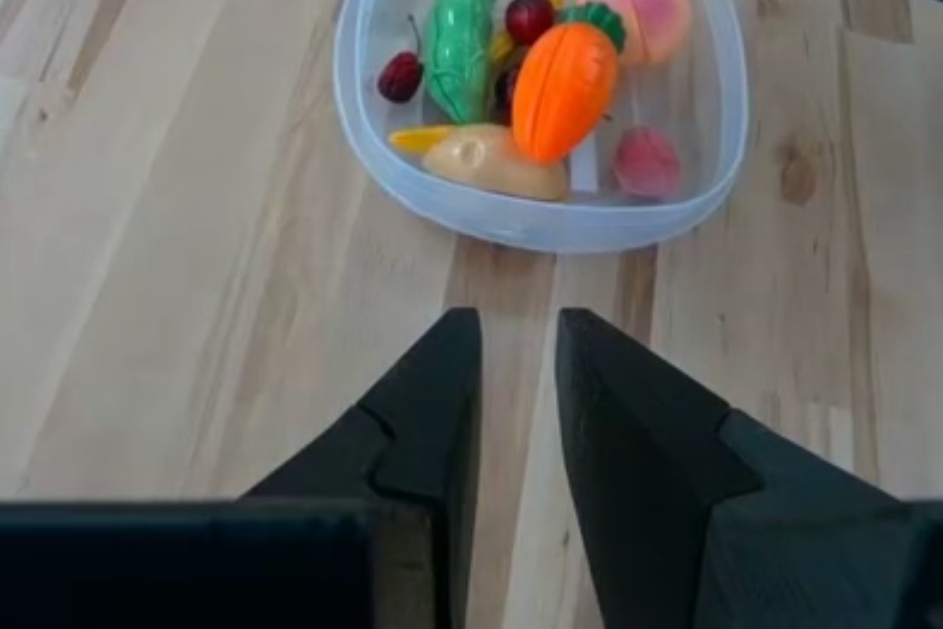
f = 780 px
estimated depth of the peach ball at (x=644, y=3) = 33.8 centimetres
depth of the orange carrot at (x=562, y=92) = 30.4 centimetres
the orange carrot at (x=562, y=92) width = 3.8 centimetres
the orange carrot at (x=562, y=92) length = 5.9 centimetres
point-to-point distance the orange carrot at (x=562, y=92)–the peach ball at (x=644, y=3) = 6.9 centimetres
